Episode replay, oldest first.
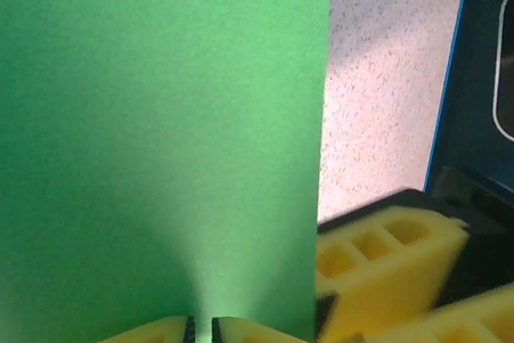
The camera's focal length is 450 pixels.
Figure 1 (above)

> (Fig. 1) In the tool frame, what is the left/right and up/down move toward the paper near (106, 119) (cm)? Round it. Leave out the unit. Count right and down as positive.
(-2, -5)
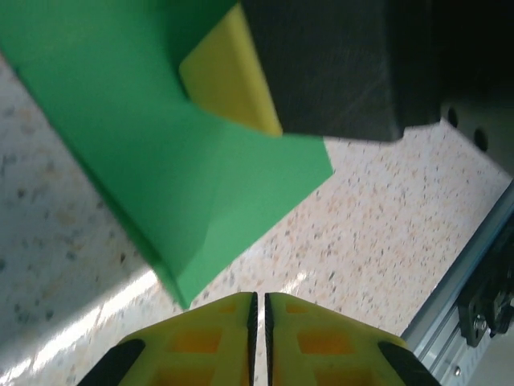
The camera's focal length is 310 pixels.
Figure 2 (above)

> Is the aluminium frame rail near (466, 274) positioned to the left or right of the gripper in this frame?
right
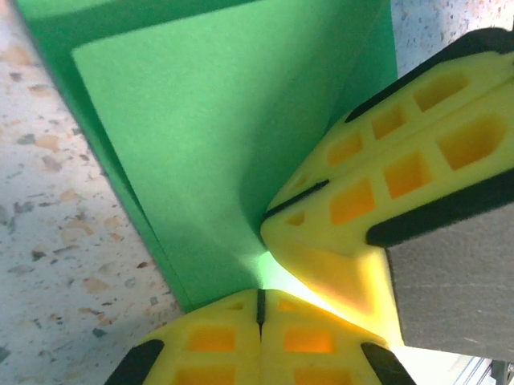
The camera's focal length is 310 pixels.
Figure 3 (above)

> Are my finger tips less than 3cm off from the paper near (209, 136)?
no
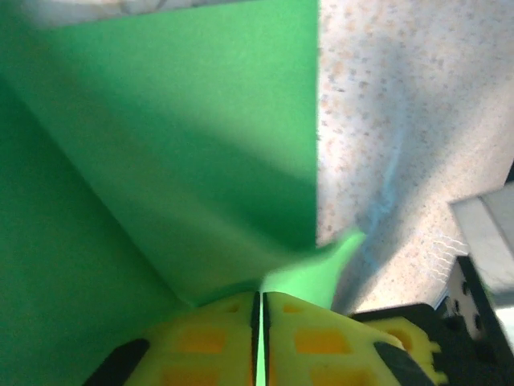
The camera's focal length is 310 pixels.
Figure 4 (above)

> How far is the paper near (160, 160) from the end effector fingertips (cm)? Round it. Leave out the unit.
6
